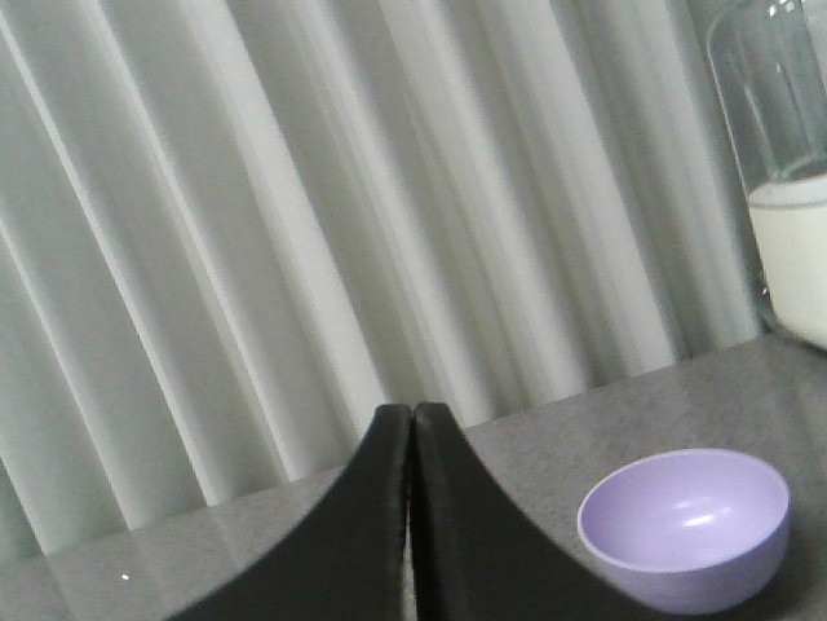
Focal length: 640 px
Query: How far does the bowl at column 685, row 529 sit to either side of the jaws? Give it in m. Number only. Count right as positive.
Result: 0.197
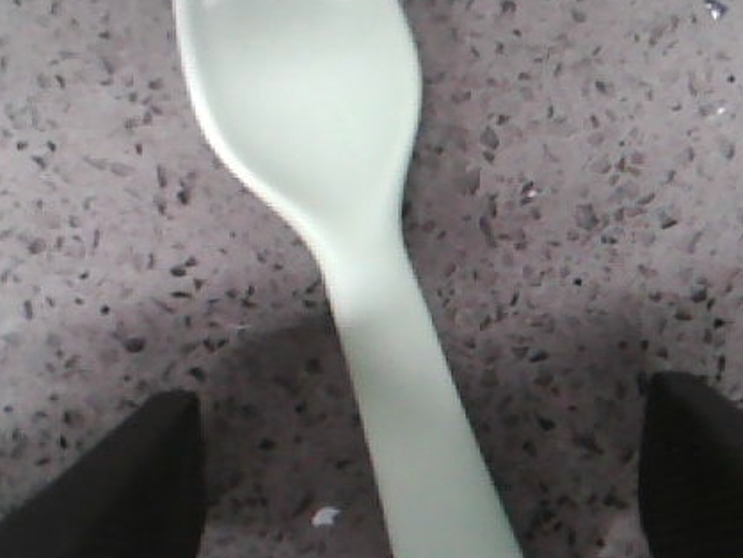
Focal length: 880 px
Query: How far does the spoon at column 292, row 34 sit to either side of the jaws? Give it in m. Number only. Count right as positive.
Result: -0.019
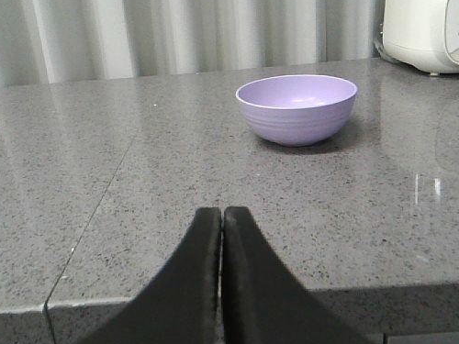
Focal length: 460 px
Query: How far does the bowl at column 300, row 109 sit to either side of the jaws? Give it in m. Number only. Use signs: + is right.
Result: 0.080
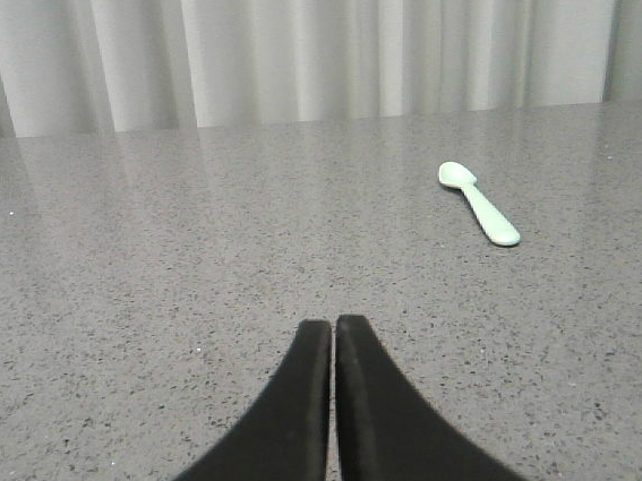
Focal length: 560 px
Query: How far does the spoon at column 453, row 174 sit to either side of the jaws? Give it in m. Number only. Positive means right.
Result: 0.123
